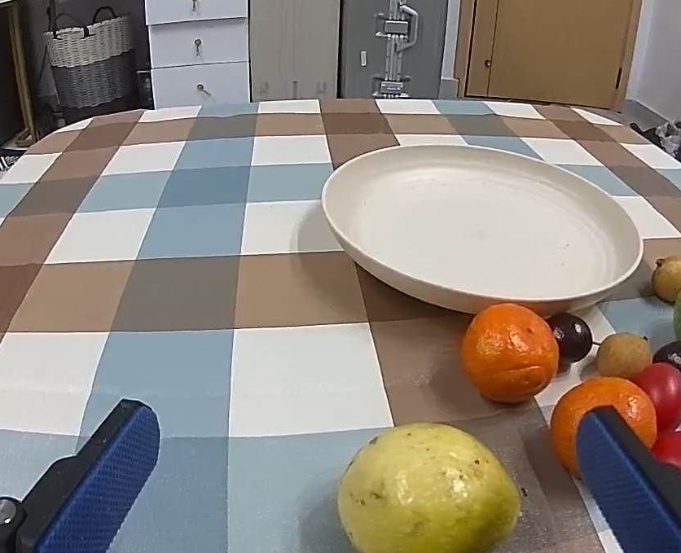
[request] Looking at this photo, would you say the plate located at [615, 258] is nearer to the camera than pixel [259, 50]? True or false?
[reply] true
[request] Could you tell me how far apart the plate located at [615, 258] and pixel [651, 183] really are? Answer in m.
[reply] 0.229 metres
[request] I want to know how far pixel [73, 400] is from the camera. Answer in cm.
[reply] About 22.6 centimetres.
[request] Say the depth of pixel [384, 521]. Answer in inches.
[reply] Estimated at 5.5 inches.
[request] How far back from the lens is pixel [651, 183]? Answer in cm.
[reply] I'd say 45.9 centimetres.
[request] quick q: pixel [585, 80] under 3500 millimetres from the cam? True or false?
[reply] true
